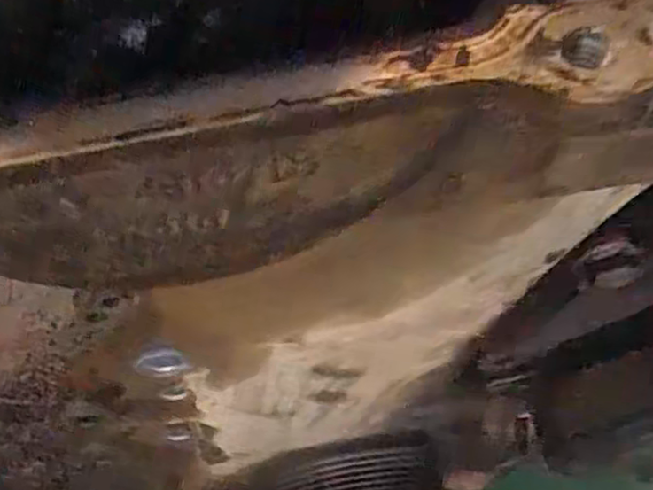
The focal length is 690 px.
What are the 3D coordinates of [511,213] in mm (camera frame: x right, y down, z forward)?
(47, -6, 197)

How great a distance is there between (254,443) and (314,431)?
32mm

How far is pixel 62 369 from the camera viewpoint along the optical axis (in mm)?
588

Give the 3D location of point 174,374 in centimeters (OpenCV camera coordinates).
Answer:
(-6.6, 5.6, 28.7)

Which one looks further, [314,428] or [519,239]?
[314,428]

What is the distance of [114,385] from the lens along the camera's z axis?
1.911 ft

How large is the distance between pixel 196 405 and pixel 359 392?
73mm

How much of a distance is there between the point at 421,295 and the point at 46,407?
457 millimetres

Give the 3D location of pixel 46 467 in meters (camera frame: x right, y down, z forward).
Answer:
(-0.242, 0.193, 0.546)

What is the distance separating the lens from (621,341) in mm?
284

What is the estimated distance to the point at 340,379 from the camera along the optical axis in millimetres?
290

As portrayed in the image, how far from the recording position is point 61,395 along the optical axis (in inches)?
22.67

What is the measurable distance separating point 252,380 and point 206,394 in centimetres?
2.8

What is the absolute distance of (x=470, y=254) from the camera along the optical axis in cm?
21.2

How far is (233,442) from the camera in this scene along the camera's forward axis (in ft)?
1.104

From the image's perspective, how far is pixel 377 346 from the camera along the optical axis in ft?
0.849

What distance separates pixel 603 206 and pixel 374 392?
13.5 centimetres

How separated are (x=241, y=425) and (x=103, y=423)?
0.988 feet

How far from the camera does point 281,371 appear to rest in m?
0.272
